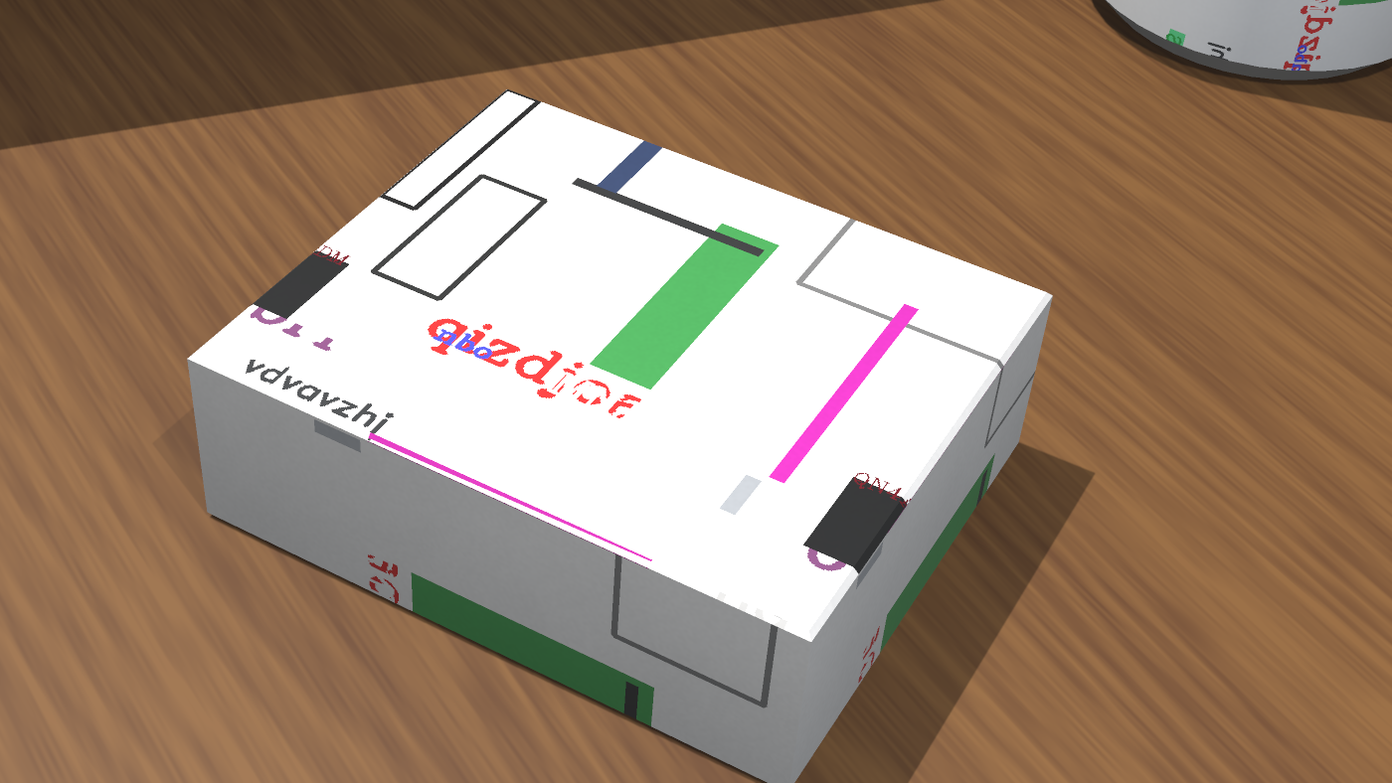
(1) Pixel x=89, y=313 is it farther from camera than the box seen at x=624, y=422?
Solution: yes
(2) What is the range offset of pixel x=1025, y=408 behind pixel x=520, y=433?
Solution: 4.4 cm
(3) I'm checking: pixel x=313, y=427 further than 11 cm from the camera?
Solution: yes
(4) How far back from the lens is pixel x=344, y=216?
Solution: 34.8 cm
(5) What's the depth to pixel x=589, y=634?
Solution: 26.5 cm
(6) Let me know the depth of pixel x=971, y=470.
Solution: 29.2 cm
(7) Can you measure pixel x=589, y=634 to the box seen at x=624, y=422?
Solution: 2.8 cm
